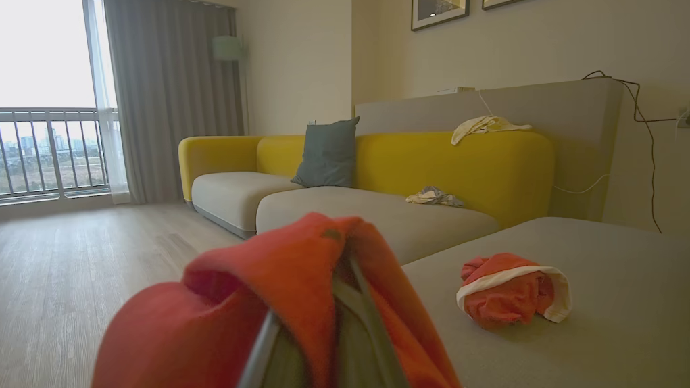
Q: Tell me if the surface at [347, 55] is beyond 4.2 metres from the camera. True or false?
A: False
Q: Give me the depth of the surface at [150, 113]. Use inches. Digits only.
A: 121.4
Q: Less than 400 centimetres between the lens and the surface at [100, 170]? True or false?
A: True
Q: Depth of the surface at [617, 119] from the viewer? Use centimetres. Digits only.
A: 137.1
